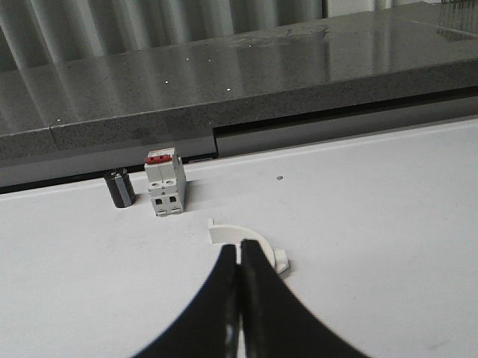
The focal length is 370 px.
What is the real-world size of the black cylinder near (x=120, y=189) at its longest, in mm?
about 52 millimeters
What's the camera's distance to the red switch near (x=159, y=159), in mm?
about 450 millimeters
